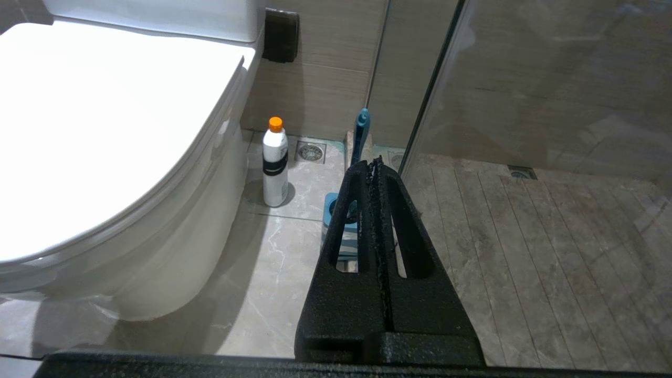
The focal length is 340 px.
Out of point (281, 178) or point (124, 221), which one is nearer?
point (124, 221)

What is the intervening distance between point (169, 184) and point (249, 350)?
382 millimetres

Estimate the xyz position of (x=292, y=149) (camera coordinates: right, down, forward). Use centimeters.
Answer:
(-13.2, -11.7, 104.8)

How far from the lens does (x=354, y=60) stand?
0.933m

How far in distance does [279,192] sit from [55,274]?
1.702ft

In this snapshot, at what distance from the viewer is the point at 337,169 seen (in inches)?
39.88

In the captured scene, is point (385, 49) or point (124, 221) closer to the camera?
point (124, 221)

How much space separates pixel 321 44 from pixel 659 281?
39.73 inches

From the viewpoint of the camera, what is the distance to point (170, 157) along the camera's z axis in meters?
0.440

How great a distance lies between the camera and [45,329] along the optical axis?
63.0cm

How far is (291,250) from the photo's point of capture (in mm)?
816

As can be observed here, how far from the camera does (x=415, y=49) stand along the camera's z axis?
0.821 m

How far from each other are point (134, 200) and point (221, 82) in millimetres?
269

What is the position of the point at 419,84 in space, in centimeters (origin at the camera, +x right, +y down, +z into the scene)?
(22.3, -27.2, 89.1)

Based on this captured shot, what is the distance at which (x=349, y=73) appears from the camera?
95.7 cm

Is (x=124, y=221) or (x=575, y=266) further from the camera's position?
(x=575, y=266)

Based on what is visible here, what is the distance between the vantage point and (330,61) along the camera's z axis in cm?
93.8

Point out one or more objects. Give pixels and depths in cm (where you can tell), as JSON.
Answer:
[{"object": "brush handle", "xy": [361, 132]}, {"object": "brush holder", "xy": [329, 203]}, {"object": "orange cap", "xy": [276, 125], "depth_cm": 74.0}]
